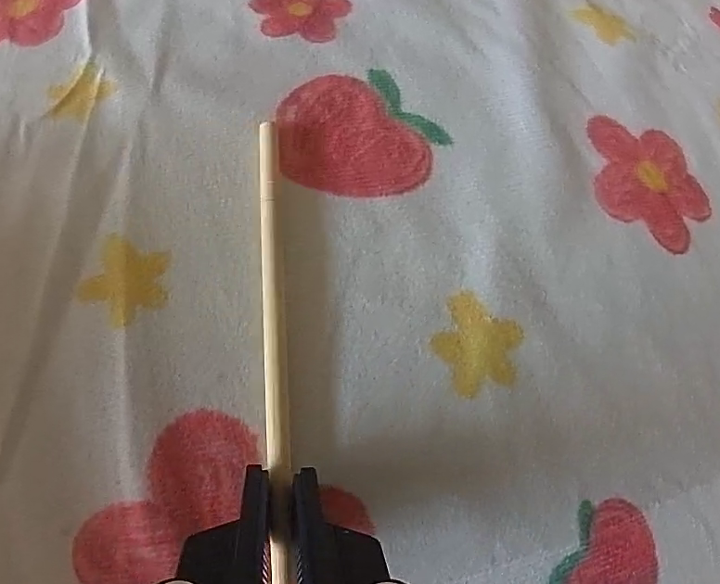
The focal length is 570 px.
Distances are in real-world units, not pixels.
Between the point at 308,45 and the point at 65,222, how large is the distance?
99 mm

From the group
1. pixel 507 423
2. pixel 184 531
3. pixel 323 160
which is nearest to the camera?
pixel 184 531

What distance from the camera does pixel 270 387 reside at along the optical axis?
13.3cm

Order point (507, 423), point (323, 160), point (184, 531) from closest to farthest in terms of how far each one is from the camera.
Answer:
point (184, 531), point (507, 423), point (323, 160)

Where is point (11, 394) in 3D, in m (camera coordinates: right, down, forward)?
(-0.087, 0.025, 0.123)

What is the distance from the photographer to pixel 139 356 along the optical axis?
13.2 centimetres

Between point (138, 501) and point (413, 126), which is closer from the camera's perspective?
point (138, 501)

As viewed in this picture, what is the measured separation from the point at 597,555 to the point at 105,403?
0.434ft

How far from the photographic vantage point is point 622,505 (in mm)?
136

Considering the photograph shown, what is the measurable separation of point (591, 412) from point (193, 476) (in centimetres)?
10.5

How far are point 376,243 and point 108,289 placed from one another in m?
0.07

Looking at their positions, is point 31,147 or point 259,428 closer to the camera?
point 259,428

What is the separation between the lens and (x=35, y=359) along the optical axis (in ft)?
0.42

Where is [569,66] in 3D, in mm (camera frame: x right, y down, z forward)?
(83, -88, 200)

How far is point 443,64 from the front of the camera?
0.19 meters

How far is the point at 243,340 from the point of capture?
0.453 ft

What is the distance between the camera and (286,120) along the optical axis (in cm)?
16.7

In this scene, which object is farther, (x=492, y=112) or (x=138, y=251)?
(x=492, y=112)

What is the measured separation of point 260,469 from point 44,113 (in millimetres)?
132

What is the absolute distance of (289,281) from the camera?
0.15 metres

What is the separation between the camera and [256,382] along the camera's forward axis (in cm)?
13.4

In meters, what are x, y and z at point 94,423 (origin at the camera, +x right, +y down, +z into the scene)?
(-0.063, 0.031, 0.124)

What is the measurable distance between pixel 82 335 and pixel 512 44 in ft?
0.59
